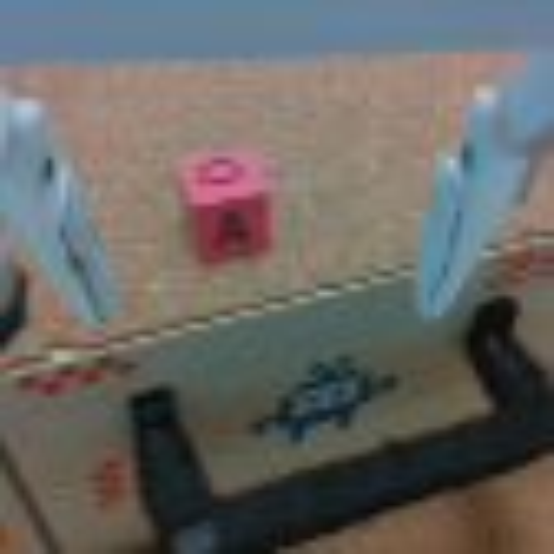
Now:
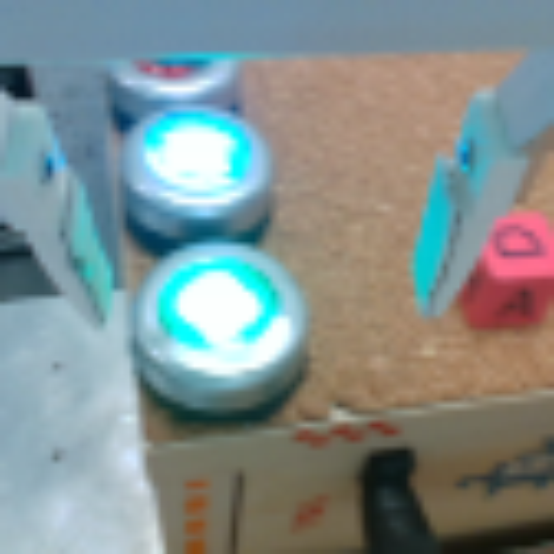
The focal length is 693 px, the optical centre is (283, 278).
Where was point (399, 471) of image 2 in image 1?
[160, 413]
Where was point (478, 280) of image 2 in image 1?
[190, 211]
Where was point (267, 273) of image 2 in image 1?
out of view
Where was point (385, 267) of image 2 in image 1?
[122, 219]
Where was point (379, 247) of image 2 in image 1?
[118, 203]
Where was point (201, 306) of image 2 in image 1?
out of view
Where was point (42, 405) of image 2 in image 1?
out of view
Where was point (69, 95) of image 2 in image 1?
out of view
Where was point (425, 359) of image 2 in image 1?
[152, 294]
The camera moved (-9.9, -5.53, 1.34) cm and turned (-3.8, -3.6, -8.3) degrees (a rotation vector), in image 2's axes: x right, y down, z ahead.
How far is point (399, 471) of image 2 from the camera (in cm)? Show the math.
Match in image 1: (160, 413)
Lens distortion: small
Without the rotation = (160, 413) rotated by (3.8, 3.6, 8.3) degrees = (191, 349)
Disparity in x = 191 - 399 = -208 px
Pixels from centre = 191 - 283 = -92 px
Depth = (focal length * move right - pixels from centre * move ahead) / disparity = (693 * (-9.9) - (-92) * 1.34) / (-208) = (-6860.7 - (-123.28)) / (-208) = -6737.42 / (-208) = 32.4 cm
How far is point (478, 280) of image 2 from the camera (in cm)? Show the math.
Match in image 1: (190, 211)
Lens distortion: small
Without the rotation = (190, 211) rotated by (3.8, 3.6, 8.3) degrees = (247, 155)
Disparity in x = 247 - 478 = -231 px
Pixels from centre = 247 - 283 = -36 px
Depth = (focal length * move right - pixels from centre * move ahead) / disparity = (693 * (-9.9) - (-36) * 1.34) / (-231) = (-6860.7 - (-48.24)) / (-231) = -6812.46 / (-231) = 29.5 cm
